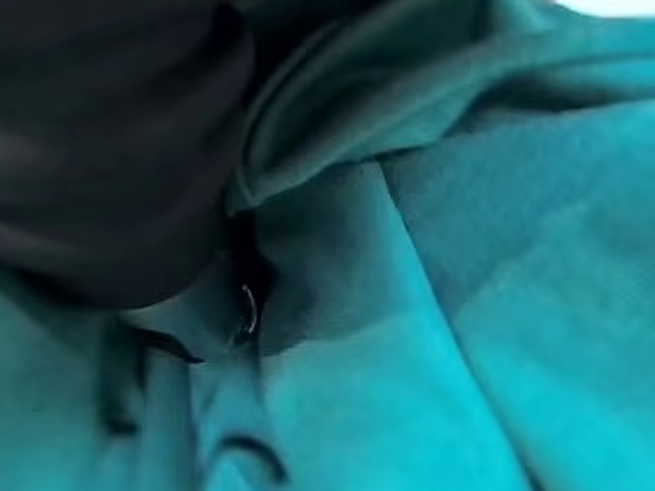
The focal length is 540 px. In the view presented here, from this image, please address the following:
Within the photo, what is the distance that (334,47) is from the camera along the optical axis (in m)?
0.075

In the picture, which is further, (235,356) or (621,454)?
(235,356)

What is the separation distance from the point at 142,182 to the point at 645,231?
0.203ft

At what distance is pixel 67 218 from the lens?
70mm

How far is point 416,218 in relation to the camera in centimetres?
7.2

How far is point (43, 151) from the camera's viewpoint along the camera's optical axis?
0.063 metres

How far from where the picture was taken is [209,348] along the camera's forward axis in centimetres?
8.1

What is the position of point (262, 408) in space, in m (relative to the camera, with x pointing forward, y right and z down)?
(0.074, -0.009, 0.023)

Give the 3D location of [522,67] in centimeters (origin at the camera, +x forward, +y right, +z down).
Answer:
(7.2, 2.5, -2.3)

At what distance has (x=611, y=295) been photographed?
0.064m

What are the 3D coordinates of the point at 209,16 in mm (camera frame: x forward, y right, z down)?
(66, -14, -26)

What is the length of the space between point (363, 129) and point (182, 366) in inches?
1.71

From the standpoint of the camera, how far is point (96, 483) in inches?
2.85

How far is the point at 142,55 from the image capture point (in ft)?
0.201

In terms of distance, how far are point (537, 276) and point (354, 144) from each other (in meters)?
0.029

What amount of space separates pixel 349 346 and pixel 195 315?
0.025 metres

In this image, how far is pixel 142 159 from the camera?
6.7 centimetres

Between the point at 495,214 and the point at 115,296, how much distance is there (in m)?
0.053
